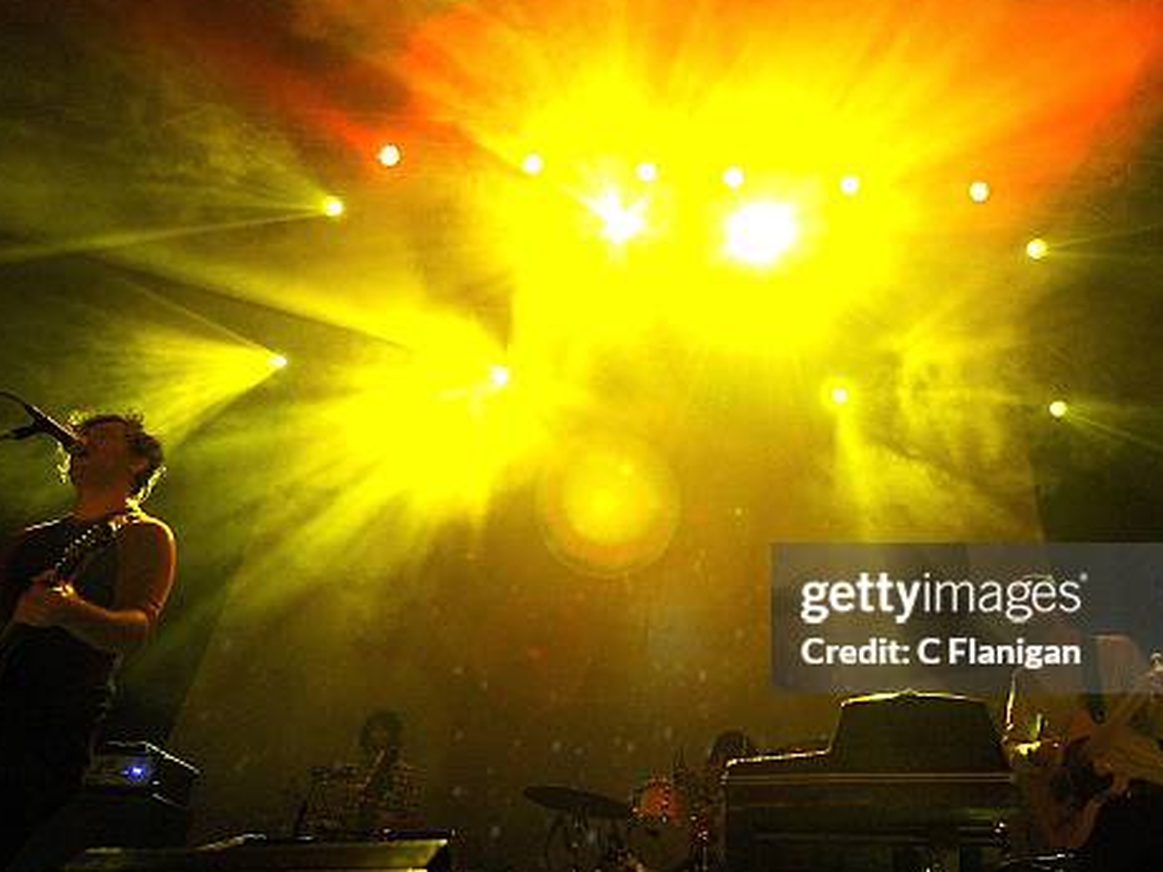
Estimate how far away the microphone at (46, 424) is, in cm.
308.6
